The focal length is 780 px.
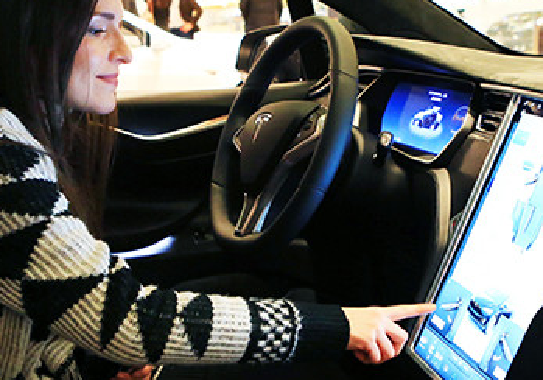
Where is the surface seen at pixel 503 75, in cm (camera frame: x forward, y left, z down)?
(137, -39, -20)

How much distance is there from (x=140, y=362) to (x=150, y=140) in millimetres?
1502

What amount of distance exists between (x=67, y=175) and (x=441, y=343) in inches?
26.2

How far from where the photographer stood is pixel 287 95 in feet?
6.86

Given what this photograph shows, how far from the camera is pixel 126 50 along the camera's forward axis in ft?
4.01

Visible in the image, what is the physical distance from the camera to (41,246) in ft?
3.02

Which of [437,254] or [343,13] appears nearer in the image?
[437,254]

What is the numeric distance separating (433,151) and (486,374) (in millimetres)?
470

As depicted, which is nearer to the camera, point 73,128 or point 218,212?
point 73,128

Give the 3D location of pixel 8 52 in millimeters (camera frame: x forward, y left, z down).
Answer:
(1043, 363, -190)

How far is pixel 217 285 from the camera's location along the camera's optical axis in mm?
1933

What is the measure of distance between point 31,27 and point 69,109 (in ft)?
0.58

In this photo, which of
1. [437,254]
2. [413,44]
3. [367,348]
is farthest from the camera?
[413,44]

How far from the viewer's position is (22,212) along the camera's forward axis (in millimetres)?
914

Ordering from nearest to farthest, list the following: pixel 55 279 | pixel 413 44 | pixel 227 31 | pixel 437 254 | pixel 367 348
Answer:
pixel 55 279 → pixel 367 348 → pixel 437 254 → pixel 413 44 → pixel 227 31

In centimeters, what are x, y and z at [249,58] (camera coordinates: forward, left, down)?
(252, 7, -43)

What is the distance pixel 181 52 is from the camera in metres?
4.57

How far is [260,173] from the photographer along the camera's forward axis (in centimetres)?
155

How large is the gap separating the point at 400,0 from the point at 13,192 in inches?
44.6

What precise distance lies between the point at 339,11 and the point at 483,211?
685mm

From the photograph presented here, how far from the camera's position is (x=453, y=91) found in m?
1.55

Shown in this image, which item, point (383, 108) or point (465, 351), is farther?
point (383, 108)

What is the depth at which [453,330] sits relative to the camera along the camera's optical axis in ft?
4.25
